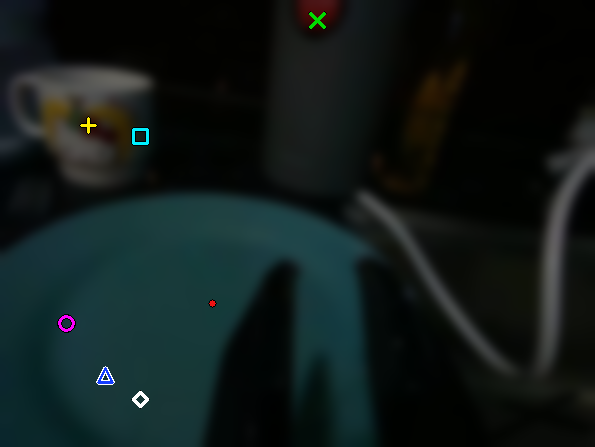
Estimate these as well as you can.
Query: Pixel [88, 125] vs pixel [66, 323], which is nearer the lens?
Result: pixel [66, 323]
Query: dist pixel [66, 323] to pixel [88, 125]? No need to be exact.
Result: approx. 17 centimeters
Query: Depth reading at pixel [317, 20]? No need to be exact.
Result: approx. 29 centimeters
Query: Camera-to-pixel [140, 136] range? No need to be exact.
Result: approx. 31 centimeters
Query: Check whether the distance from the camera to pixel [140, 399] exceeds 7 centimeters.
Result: yes
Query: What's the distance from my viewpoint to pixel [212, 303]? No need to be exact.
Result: approx. 22 centimeters
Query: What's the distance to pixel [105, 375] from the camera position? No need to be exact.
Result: approx. 16 centimeters
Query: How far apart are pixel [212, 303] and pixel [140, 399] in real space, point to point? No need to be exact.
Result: approx. 7 centimeters
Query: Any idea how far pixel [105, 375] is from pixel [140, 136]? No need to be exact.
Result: approx. 21 centimeters
